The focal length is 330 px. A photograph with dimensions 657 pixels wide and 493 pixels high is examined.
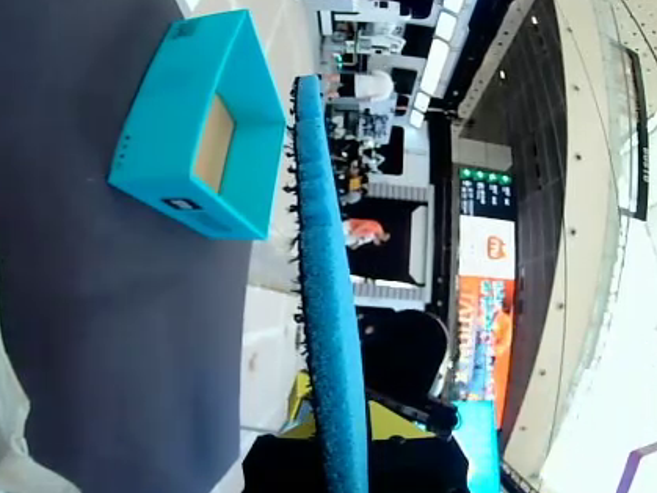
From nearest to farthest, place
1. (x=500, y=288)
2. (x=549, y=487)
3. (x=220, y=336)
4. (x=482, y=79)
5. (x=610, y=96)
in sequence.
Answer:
1. (x=220, y=336)
2. (x=549, y=487)
3. (x=610, y=96)
4. (x=500, y=288)
5. (x=482, y=79)

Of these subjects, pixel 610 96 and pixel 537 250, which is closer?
pixel 610 96

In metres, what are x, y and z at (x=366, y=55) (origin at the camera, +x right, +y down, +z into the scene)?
(0.725, -4.257, 6.484)

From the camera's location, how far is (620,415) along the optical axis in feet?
9.280

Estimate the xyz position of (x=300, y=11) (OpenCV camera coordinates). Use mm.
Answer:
(-483, -3303, 3812)

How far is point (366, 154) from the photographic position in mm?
7634

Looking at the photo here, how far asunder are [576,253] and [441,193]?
3593mm

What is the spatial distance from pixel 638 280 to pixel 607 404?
195.4 cm

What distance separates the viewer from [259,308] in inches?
150.24

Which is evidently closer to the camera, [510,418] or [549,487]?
[549,487]

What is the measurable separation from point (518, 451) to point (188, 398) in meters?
6.513

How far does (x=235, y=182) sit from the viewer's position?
29.18 inches

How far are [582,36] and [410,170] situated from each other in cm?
525.8

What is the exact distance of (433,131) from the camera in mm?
7745

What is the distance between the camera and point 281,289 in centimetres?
459.6

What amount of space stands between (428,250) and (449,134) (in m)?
3.015

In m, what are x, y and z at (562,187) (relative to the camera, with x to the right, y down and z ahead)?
(4.487, -1.264, 5.239)

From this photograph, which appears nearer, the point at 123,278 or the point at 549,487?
the point at 123,278

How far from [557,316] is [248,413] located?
5221 millimetres

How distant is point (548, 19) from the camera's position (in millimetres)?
4759

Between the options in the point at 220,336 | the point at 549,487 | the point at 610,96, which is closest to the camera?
the point at 220,336

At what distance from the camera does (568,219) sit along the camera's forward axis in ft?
15.908

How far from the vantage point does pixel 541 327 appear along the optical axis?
5.245 m
